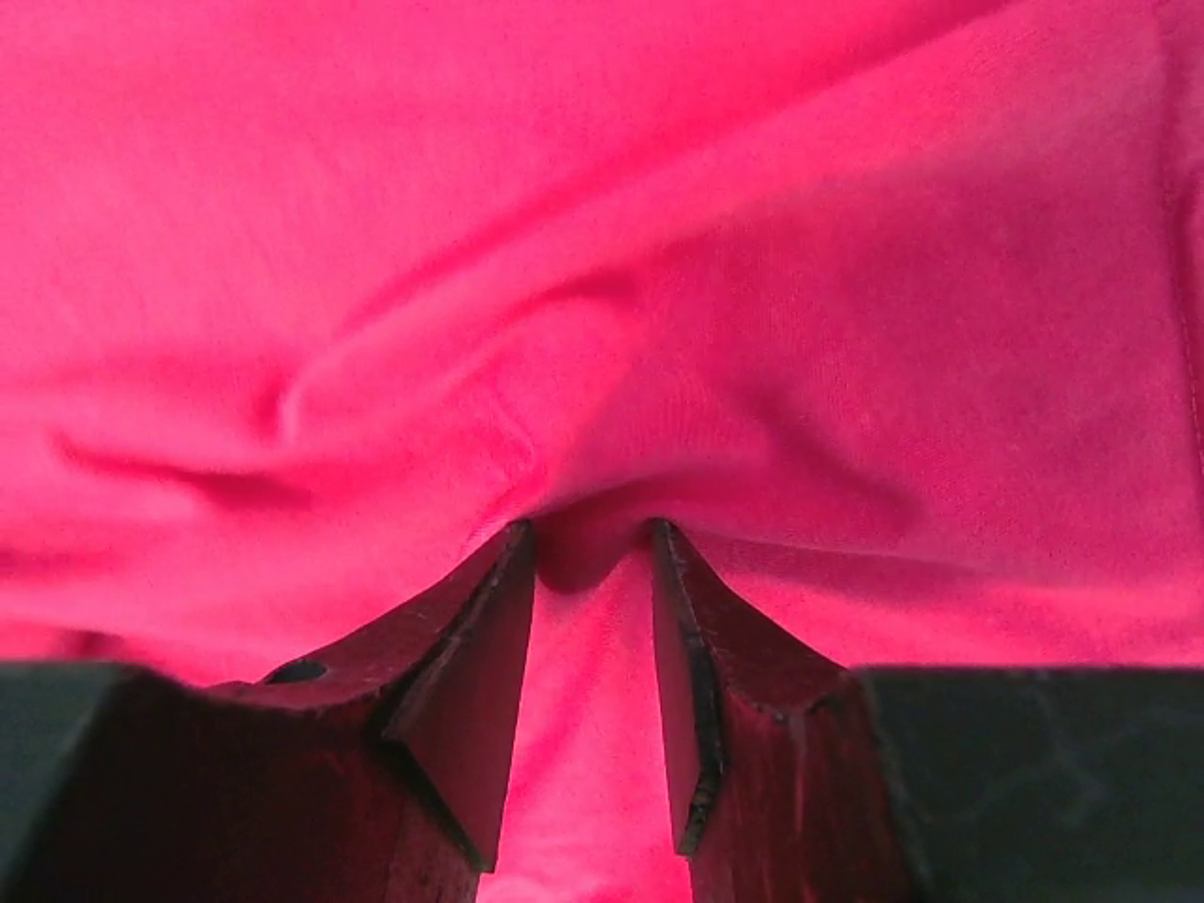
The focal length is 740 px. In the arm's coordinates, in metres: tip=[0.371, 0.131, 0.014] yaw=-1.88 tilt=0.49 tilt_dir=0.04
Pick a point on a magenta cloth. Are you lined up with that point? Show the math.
Magenta cloth: at (821, 283)
Spot straight below the gripper: (593, 533)
Gap right in the picture ≈ 0.040 m
Gap up in the picture ≈ 0.052 m
Picture right, in the arm's axes = (cos(yaw), sin(yaw)) = (cos(-1.88), sin(-1.88)) = (-0.304, -0.953)
Picture up, in the arm's axes = (-sin(yaw), cos(yaw)) = (0.953, -0.304)
Move = gap right * picture right + gap up * picture up = 0.040 * (-0.304, -0.953) + 0.052 * (0.953, -0.304) = (0.037, -0.054) m
New position = tip + move = (0.371, 0.131) + (0.037, -0.054) = (0.408, 0.077) m
Distance to move = sqrt(0.037^2 + (-0.054)^2) = 0.065 m
Lined up (within 0.02 m)? 0.065 >= 0.02, so no
